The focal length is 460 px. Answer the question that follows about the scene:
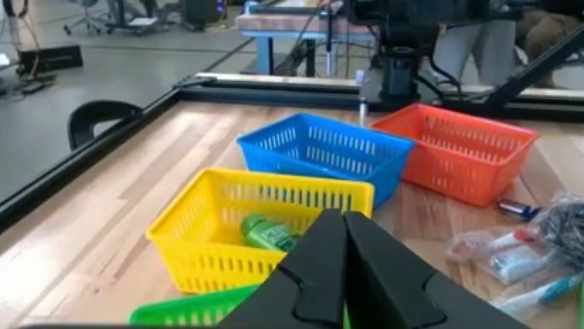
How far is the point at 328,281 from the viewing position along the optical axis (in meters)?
0.070

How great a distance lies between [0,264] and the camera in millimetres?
378

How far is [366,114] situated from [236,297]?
465 mm

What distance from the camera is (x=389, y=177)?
17.72 inches

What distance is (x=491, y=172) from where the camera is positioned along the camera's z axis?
431mm

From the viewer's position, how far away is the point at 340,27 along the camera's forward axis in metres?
1.622

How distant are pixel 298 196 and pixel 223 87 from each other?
0.455 meters

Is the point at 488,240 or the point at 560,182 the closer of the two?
the point at 488,240

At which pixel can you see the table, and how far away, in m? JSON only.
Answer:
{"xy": [183, 270], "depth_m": 0.332}

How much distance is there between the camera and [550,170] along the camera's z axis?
525mm

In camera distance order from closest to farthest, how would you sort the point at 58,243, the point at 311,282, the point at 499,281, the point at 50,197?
the point at 311,282 < the point at 499,281 < the point at 58,243 < the point at 50,197

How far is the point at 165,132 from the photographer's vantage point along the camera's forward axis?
642 mm

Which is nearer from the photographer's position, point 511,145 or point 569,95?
point 511,145

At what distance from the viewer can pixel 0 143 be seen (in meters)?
2.515

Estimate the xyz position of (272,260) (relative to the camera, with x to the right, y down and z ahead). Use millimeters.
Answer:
(-13, 63, 305)

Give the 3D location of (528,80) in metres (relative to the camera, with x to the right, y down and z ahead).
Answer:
(0.348, -0.124, 0.667)

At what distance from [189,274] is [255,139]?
188 mm

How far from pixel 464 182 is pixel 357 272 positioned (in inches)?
15.81
